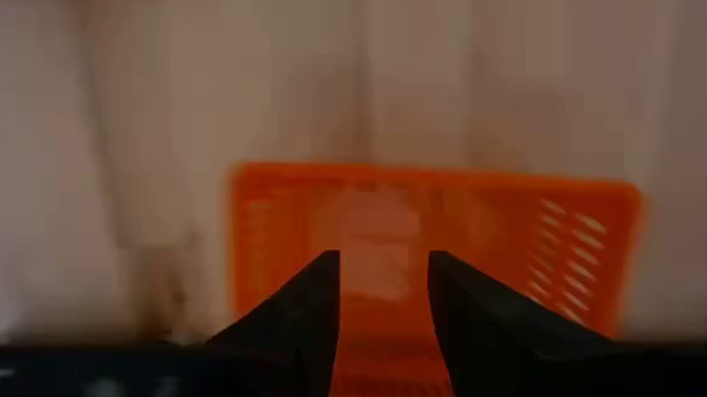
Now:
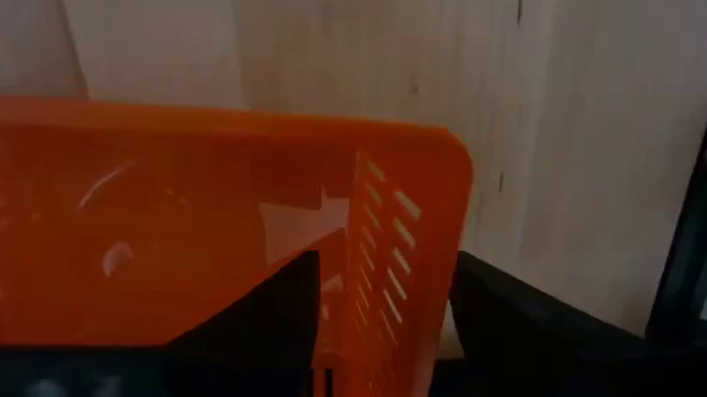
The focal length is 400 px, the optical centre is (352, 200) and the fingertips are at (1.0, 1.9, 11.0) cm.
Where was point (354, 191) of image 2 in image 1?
[536, 220]
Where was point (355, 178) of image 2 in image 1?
[537, 213]
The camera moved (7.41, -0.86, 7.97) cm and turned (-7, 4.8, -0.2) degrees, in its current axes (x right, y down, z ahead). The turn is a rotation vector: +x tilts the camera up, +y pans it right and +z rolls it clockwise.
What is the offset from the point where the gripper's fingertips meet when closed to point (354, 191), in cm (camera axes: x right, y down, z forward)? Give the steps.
In image 1: (536, 220)
Lens distortion: small
With the camera's turn undone = (536, 220) rotated by (7, -4.8, 0.2) degrees = (497, 172)
Disparity in x = 497 - 354 = 143 px
Pixels from centre = 497 - 352 = 145 px
Depth = (focal length * move right - pixels from centre * move ahead) / disparity = (400 * 7.41 - 145 * 7.97) / 143 = (2964 - 1155.65) / 143 = 1808.35 / 143 = 12.6 cm
Right of the camera = (x - centre x) * depth / focal length = (354 - 352) * 12.6 / 400 = 0.1 cm
Down from the camera = (y - centre y) * depth / focal length = (191 - 200) * 12.6 / 400 = -0.3 cm
Offset = (right, down, depth) - fingertips = (0.1, -0.3, 12.6) - (1.0, 1.9, 11.0) = (-0.9, -2.2, 1.6) cm
Between the fingers? no
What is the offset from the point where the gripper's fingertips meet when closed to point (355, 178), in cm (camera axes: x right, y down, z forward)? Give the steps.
In image 1: (537, 213)
Lens distortion: small
With the camera's turn undone = (537, 213) rotated by (7, -4.8, 0.2) degrees = (498, 165)
Disparity in x = 498 - 355 = 143 px
Pixels from centre = 498 - 352 = 146 px
Depth = (focal length * move right - pixels from centre * move ahead) / disparity = (400 * 7.41 - 146 * 7.97) / 143 = (2964 - 1163.62) / 143 = 1800.38 / 143 = 12.6 cm
Right of the camera = (x - centre x) * depth / focal length = (355 - 352) * 12.6 / 400 = 0.1 cm
Down from the camera = (y - centre y) * depth / focal length = (178 - 200) * 12.6 / 400 = -0.7 cm
Offset = (right, down, depth) - fingertips = (0.1, -0.7, 12.6) - (1.0, 1.9, 11.0) = (-0.9, -2.6, 1.6) cm
Between the fingers? no
